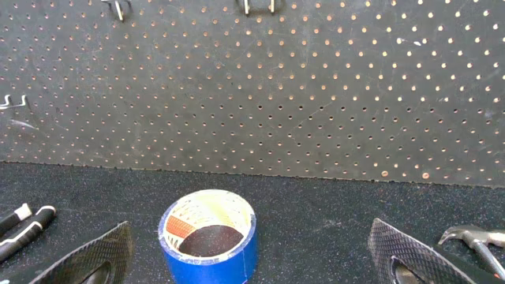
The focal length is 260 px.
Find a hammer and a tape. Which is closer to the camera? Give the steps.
Hammer: at (476, 237), depth: about 25.5 cm
Tape: at (211, 209), depth: about 28.3 cm
Depths: 25.5 < 28.3
Closer to the camera: hammer
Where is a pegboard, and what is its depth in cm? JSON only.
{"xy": [325, 89], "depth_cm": 30.8}
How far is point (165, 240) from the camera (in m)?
0.224
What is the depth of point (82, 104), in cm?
36.9
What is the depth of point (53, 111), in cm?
38.2
